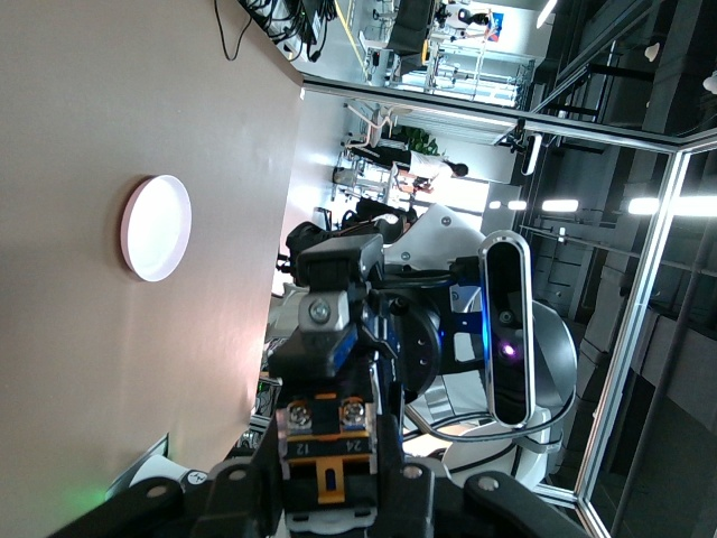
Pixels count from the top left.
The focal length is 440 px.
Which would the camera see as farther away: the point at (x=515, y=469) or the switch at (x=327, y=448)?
The point at (x=515, y=469)
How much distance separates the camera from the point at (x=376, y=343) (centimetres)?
About 18.6 centimetres
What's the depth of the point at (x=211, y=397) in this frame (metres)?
About 1.097 metres
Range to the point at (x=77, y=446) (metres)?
About 0.635 metres
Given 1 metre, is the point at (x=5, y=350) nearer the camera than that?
Yes
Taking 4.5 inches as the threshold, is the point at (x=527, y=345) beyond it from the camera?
Yes
